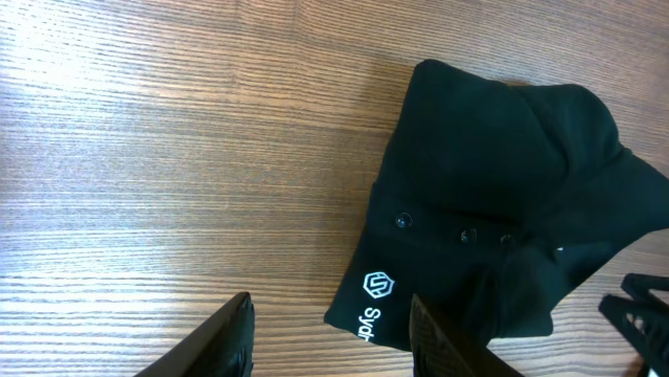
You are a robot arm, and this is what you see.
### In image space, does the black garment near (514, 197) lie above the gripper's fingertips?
Yes.

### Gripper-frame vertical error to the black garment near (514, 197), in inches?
Go 1.6 inches down.

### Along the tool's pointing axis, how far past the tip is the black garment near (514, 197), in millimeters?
About 145 millimeters.

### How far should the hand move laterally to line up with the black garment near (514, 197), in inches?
I'd say 5.1 inches right.

